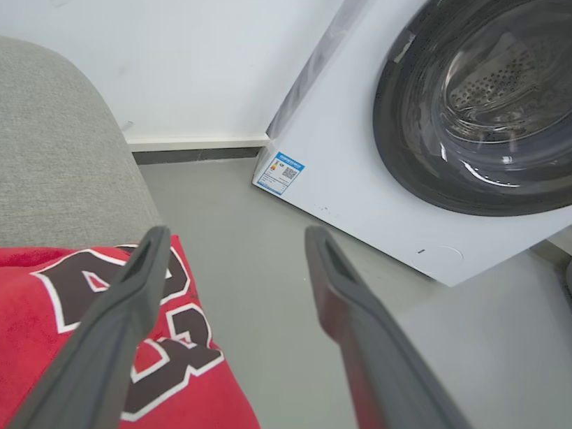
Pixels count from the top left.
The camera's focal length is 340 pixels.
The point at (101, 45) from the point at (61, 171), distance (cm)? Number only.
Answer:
34.9
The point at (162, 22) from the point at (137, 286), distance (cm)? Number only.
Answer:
53.9
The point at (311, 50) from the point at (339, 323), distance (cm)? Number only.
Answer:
72.7
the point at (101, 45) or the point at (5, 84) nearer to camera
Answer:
point at (5, 84)
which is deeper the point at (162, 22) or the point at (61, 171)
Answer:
point at (162, 22)
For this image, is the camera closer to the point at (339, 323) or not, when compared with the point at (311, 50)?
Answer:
yes
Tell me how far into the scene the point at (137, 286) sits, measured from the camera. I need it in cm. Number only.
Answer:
7.6
